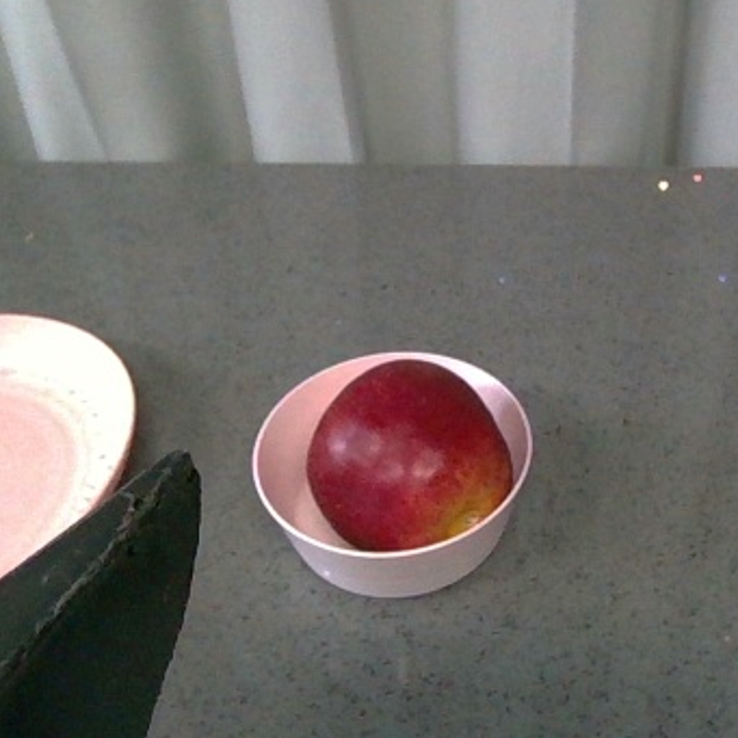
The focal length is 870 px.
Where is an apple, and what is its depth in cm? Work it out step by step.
Location: (410, 466)
Opposite edges: (315, 501), (490, 413)
Size in the image = sqrt((490 - 315)^2 + (501 - 413)^2) = 196 px
Real size: about 8.2 cm
Depth = focal length * real size / size in the image = 870 * 8.2 / 196 = 36.4 cm
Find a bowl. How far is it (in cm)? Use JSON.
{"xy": [377, 574], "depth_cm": 35.1}
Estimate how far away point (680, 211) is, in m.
0.661
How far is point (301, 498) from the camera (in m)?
0.395
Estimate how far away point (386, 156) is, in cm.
75.0
